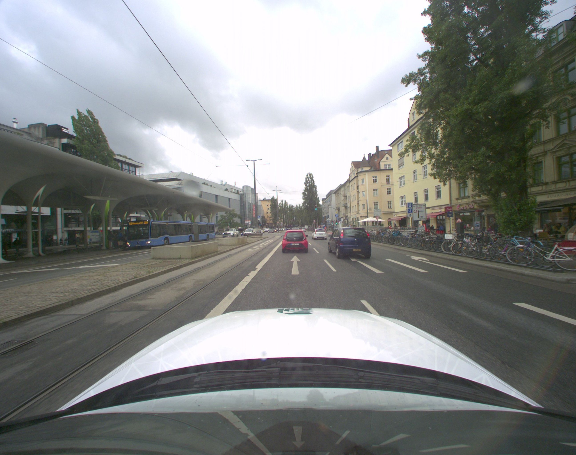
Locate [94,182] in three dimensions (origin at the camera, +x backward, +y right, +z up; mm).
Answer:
(-20436, -18734, 4058)

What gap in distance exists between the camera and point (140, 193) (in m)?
24.1

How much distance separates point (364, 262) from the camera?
955 cm

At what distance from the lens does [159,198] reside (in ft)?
100

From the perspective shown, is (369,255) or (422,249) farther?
(422,249)

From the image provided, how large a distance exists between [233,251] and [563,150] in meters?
25.8

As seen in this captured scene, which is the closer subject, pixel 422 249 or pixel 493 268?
pixel 493 268

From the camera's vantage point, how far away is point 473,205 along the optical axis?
24.3 metres

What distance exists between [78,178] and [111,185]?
8.46 feet

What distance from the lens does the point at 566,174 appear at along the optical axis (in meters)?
16.7

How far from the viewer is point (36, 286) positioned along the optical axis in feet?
18.9

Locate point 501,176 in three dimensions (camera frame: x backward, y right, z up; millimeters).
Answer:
(-12464, 12108, 2833)

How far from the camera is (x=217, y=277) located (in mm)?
6725

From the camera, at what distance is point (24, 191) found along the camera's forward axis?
17745mm

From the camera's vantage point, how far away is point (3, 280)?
7.83 meters

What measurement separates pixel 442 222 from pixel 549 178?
1351cm

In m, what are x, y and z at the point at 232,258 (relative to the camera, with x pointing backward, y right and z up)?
(-11.47, -3.19, -1.68)

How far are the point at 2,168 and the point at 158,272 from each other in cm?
1441

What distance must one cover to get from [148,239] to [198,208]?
26271mm

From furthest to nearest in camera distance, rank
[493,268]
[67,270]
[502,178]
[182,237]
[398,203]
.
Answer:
[398,203]
[182,237]
[502,178]
[67,270]
[493,268]

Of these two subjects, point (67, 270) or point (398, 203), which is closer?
point (67, 270)

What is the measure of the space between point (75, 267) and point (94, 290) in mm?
7439

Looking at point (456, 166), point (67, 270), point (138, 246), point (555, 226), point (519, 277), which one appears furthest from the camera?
point (138, 246)
